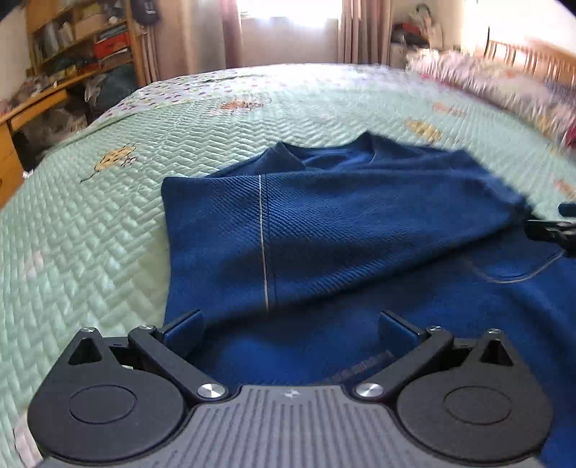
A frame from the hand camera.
1. Work out how far pixel (239, 287) is from the camera's viewpoint. Spell it out.
Seventeen centimetres
2. So how far is pixel (164, 40) from pixel (405, 38)? Spell it out.
One hundred ninety-three centimetres
3. What depth would a depth sensor at the camera report for pixel (232, 264)? Spell it out.
Eighteen centimetres
4. What's the distance to pixel (230, 71) from the camera position? Spell it out.
One hundred twelve centimetres
